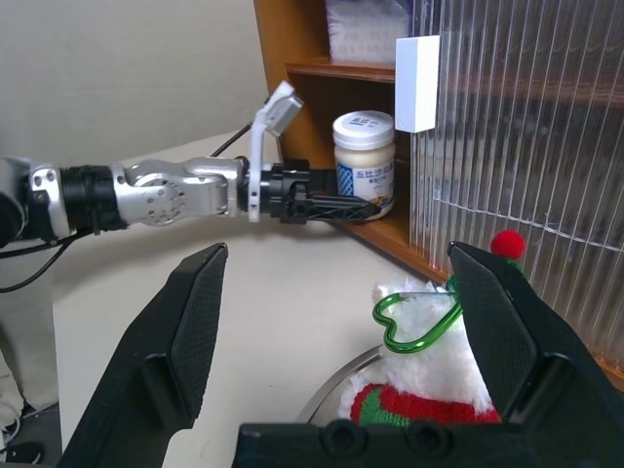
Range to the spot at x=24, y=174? ~299 millimeters
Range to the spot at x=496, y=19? ~192 millimeters
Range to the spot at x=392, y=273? ~339 millimeters
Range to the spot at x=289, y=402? ~237 millimeters
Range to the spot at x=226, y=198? ~357 millimeters
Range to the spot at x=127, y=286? ~360 millimeters
